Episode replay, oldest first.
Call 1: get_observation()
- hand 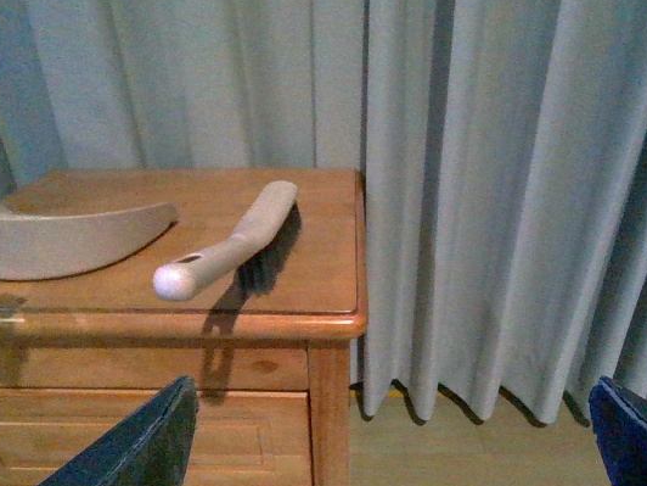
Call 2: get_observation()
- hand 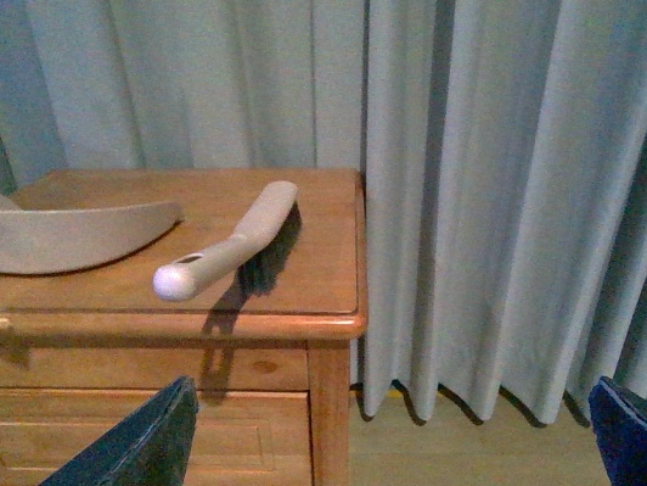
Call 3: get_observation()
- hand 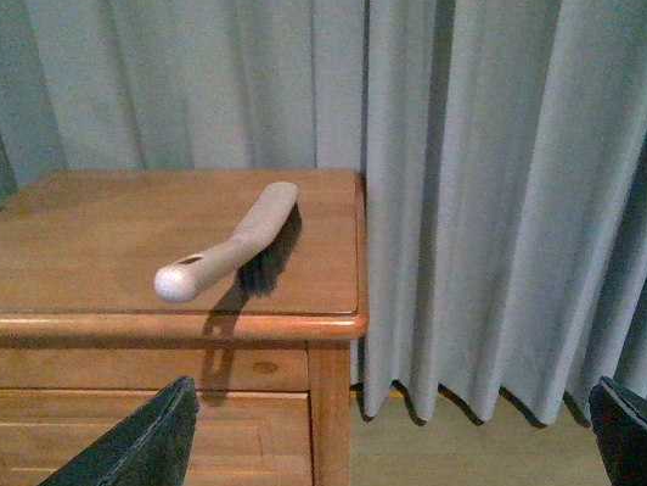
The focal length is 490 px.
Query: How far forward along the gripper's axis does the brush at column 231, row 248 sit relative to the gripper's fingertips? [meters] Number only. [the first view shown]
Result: 0.261
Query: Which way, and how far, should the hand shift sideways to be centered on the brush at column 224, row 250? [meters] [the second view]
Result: left 0.103
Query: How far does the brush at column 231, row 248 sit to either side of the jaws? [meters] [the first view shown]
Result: left 0.100
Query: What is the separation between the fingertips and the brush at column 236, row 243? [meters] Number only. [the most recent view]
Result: 0.308
